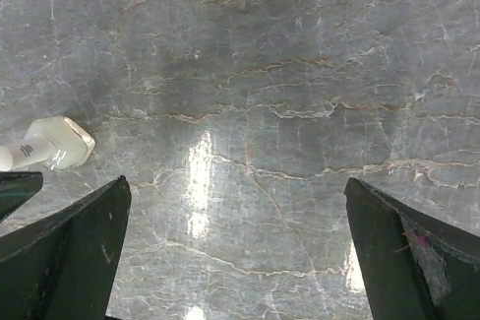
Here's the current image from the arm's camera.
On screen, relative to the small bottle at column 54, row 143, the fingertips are lower.
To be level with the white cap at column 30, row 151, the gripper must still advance 2.4 inches.
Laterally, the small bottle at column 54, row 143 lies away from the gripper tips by 4.7 inches left.
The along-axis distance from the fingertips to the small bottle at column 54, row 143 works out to 3.0 inches.
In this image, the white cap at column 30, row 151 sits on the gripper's left.
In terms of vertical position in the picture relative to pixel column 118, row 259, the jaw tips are further up.
